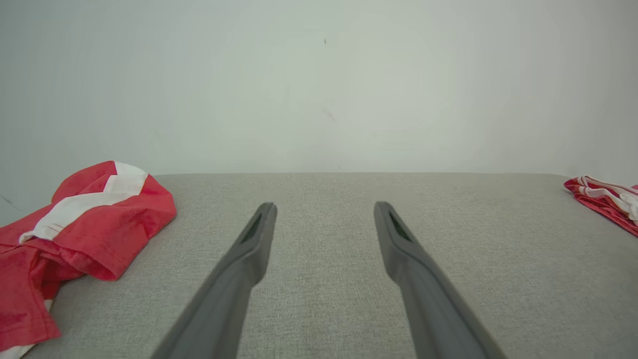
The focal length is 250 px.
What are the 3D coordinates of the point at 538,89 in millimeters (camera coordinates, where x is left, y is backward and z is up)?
(-626, -687, 236)

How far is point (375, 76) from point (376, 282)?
0.531 m

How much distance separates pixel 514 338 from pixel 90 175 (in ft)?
1.698

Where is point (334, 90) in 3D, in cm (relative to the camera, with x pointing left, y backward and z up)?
(-4.0, -63.2, 20.9)

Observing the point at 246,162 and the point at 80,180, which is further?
the point at 246,162

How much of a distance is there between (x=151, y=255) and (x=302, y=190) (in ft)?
0.714

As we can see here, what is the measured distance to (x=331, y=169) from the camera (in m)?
0.718

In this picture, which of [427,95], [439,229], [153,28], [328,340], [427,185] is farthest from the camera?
[427,95]

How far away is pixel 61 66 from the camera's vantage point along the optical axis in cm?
54.3

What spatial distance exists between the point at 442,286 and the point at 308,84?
2.004 feet

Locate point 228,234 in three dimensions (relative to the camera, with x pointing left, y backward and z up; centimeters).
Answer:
(10.8, -29.7, -7.4)

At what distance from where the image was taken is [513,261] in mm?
275

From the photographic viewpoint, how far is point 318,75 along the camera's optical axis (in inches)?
24.16

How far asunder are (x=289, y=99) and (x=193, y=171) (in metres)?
0.330

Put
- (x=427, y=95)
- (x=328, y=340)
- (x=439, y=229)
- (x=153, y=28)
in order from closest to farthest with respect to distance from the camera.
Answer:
(x=328, y=340) < (x=439, y=229) < (x=153, y=28) < (x=427, y=95)

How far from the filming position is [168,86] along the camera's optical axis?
1.926 ft

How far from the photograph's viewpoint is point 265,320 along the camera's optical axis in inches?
8.05

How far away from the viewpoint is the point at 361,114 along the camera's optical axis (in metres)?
0.665

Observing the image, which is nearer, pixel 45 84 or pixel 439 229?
pixel 439 229

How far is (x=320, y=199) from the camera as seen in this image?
376 mm

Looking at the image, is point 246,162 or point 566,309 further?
point 246,162

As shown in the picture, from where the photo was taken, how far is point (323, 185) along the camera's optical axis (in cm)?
42.1

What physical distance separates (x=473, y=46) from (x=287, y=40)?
0.470 metres
